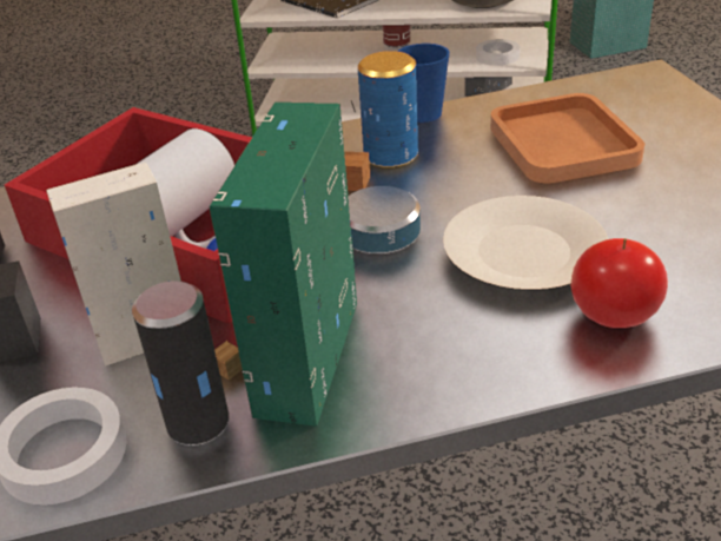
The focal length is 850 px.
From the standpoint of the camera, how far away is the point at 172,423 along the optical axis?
667mm

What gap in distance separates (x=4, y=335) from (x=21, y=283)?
0.166 feet

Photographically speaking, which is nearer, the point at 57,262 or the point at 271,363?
the point at 271,363

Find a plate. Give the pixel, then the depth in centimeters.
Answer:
(521, 241), 87.2 centimeters

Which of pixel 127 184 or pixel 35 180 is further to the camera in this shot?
pixel 35 180

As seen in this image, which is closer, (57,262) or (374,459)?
(374,459)

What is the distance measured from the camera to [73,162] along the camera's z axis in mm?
954

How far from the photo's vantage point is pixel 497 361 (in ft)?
2.43

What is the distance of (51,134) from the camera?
2.65 m

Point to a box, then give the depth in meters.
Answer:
[114,250], 0.705 meters

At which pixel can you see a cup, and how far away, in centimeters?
(429,78), 105.5 centimeters

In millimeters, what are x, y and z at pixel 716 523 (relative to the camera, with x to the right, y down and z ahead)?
(567, 404, 1386)

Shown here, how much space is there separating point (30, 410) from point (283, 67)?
166.3cm

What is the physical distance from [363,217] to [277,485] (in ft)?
1.02

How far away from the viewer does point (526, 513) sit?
4.659 ft

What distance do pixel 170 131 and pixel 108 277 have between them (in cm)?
32.7

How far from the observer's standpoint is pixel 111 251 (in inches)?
27.72

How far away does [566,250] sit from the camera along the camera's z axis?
0.85 m

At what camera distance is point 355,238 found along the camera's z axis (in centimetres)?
86.9

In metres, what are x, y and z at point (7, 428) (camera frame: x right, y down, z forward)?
(-0.288, 0.129, 0.676)
